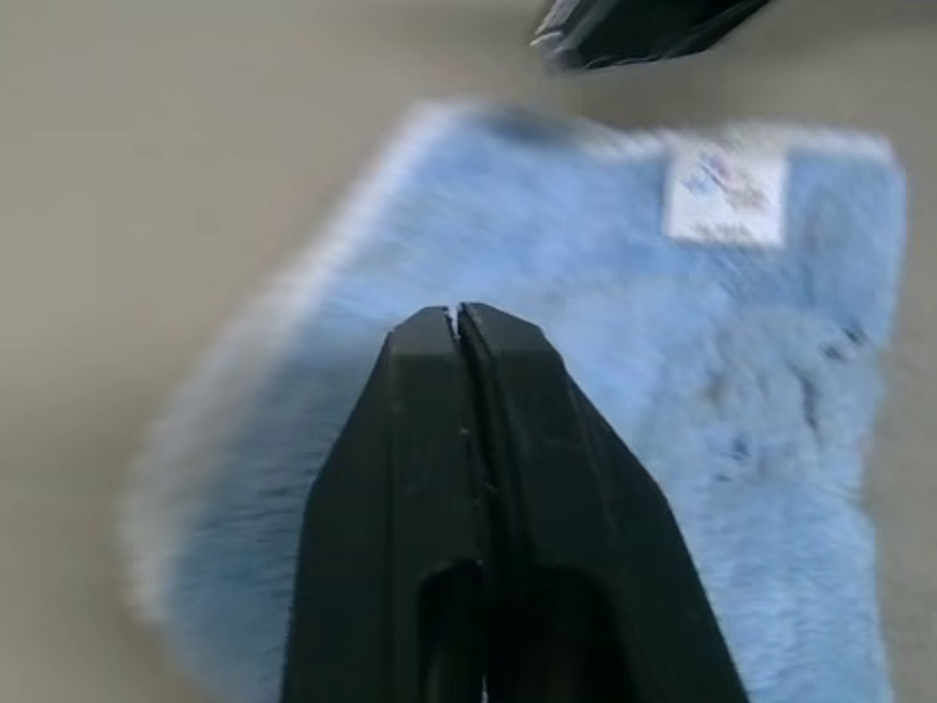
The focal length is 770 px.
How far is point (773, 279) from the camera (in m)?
0.148
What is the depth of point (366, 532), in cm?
6.2
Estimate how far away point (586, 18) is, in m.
0.142
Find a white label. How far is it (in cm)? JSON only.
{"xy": [723, 192], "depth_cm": 15.8}
